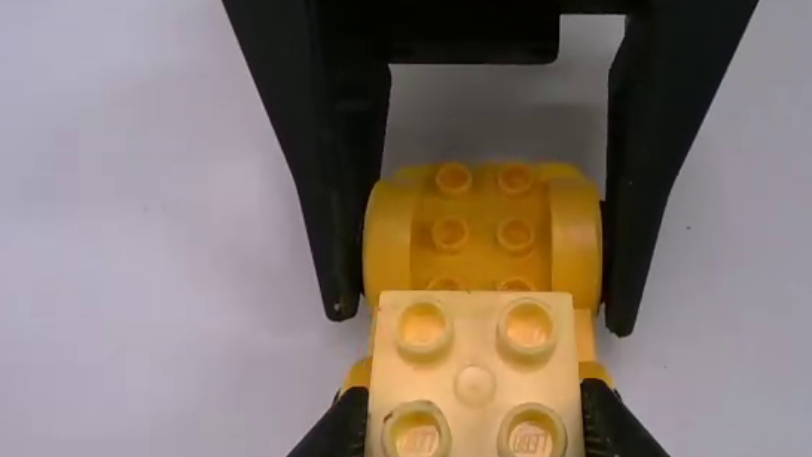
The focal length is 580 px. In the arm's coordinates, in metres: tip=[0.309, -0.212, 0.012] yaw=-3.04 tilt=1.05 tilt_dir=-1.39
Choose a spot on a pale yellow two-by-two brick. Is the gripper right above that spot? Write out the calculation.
Pale yellow two-by-two brick: at (475, 438)
Going straight down, the gripper lands at: (475, 416)
Gap right in the image ≈ 0.002 m
Gap up in the image ≈ -0.006 m
Image right, in the arm's axes = (cos(yaw), sin(yaw)) = (cos(-3.04), sin(-3.04)) = (-0.995, -0.101)
Image up, in the arm's axes = (-sin(yaw), cos(yaw)) = (0.101, -0.995)
Move = gap right · image right + gap up · image up = 0.002 · (-0.995, -0.101) + (-0.006) · (0.101, -0.995) = (-0.003, 0.006) m
New position = tip + move = (0.309, -0.212) + (-0.003, 0.006) = (0.306, -0.206) m
Distance to move = √((-0.003)² + 0.006²) = 0.007 m
Lined up (within 0.02 m)? 0.007 < 0.02, so yes
